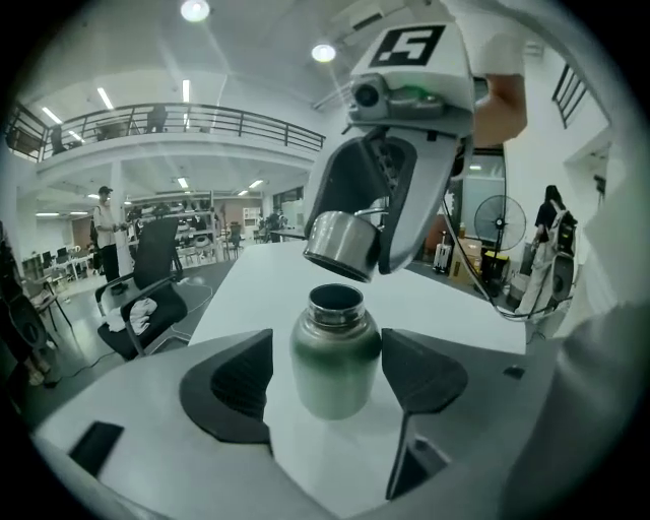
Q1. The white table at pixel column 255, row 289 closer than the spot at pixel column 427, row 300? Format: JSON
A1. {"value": false}

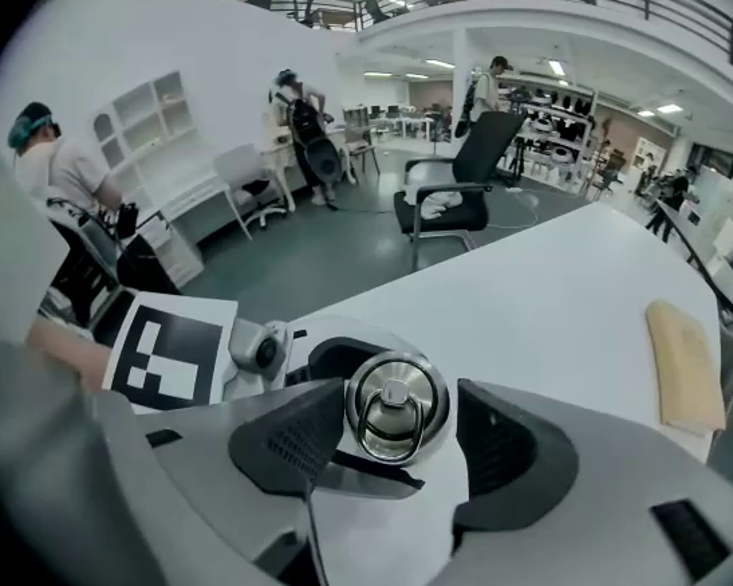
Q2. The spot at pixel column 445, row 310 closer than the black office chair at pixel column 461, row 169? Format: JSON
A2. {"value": true}

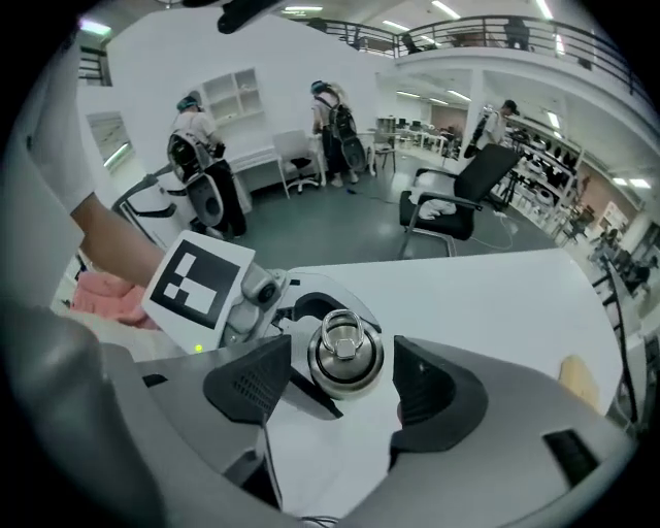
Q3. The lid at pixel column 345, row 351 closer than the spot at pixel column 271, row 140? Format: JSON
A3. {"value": true}

